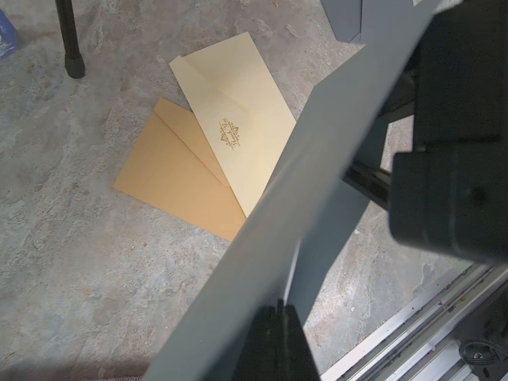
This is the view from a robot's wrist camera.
Is the gap between the fingertips and the cream envelope at pixel 242,112 smaller than 59 centimeters? Yes or no?
yes

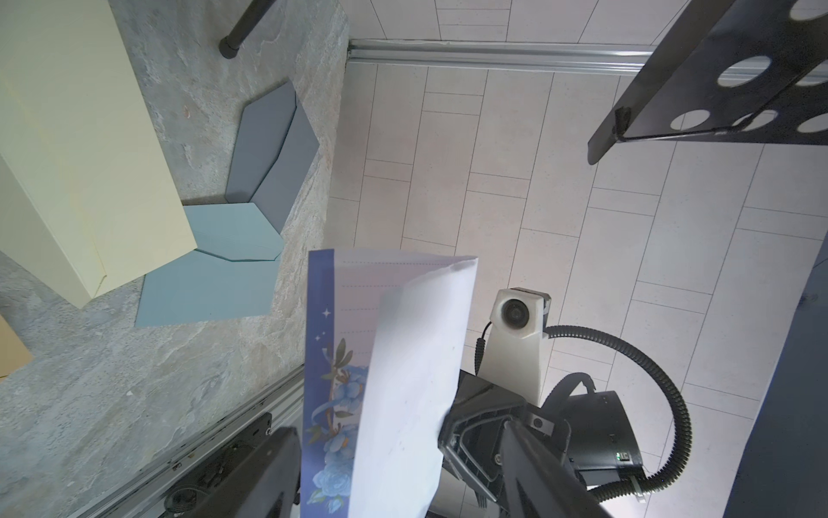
Is the gap between the fingertips and the teal envelope smaller than 20 centimeters? Yes or no?
no

